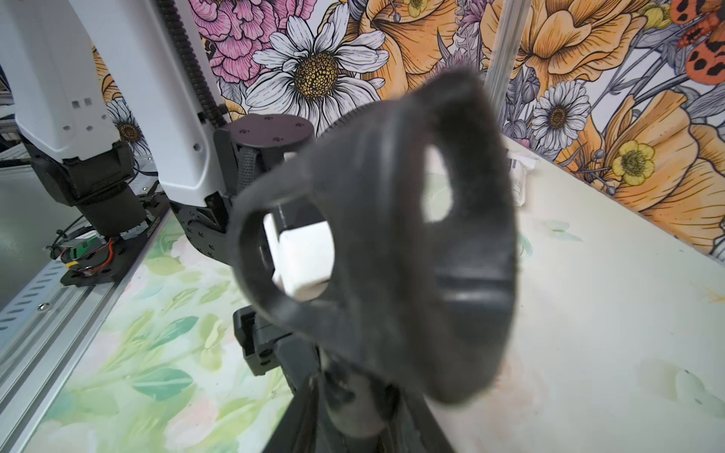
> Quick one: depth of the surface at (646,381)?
The z-distance from the camera to the surface at (646,381) is 21.3 centimetres.
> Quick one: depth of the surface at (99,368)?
The z-distance from the camera to the surface at (99,368) is 23.8 centimetres.
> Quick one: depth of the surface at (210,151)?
The z-distance from the camera to the surface at (210,151) is 19.7 centimetres.
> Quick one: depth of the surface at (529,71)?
The z-distance from the camera to the surface at (529,71) is 55.1 centimetres.
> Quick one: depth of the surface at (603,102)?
The z-distance from the camera to the surface at (603,102) is 42.2 centimetres.
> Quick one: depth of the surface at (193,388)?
The z-distance from the camera to the surface at (193,388) is 22.2 centimetres.
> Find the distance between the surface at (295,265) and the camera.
The camera sees the surface at (295,265) at a depth of 9.3 centimetres.
